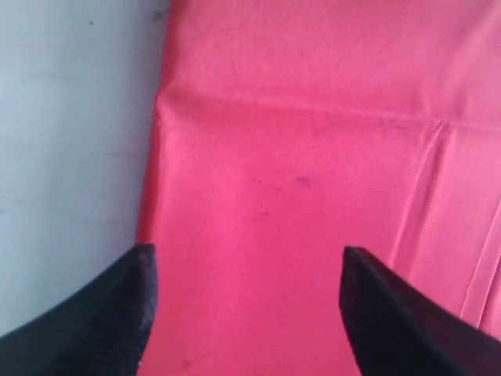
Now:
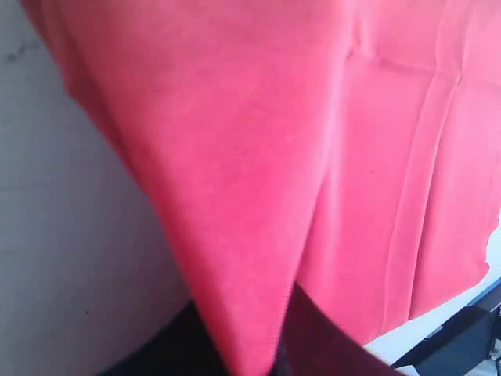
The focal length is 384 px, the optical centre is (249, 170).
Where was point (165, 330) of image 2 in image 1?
on the gripper
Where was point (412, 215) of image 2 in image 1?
[472, 255]
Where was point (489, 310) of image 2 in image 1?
out of view
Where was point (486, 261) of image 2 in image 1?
out of view
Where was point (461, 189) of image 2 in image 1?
out of view
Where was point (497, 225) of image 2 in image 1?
out of view
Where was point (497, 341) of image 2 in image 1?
out of view
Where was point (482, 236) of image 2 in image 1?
out of view
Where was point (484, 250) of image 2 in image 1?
out of view
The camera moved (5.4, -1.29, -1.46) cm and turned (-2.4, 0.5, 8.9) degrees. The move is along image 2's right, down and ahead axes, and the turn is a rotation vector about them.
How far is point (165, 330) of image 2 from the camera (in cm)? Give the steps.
Same point in image 1: it moves with the camera, so can't triangulate
Depth ≈ 7.3 cm
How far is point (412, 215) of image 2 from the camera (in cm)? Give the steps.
Same point in image 1: (472, 255)
Lens distortion: small
With the camera's turn undone = (472, 255) rotated by (2.4, -0.5, -8.9) degrees = (475, 203)
Disparity in x = 475 − 412 = 63 px
Pixels from centre = 475 − 249 = 226 px
Depth = (focal length × move right − pixels from centre × move ahead) ÷ disparity = (384 × 5.4 − 226 × (-1.46)) ÷ 63 = (2073.6 − (-329.96)) ÷ 63 = 2403.56 ÷ 63 = 38.2 cm
